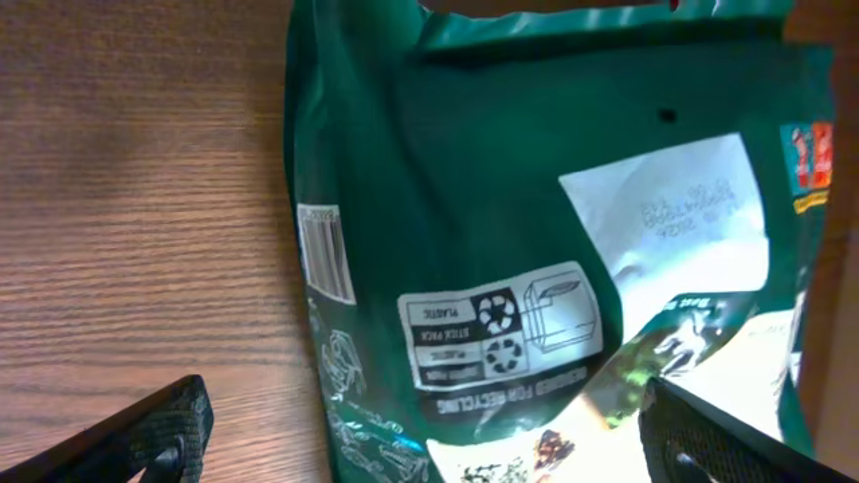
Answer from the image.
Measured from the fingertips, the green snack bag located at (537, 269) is four centimetres away.
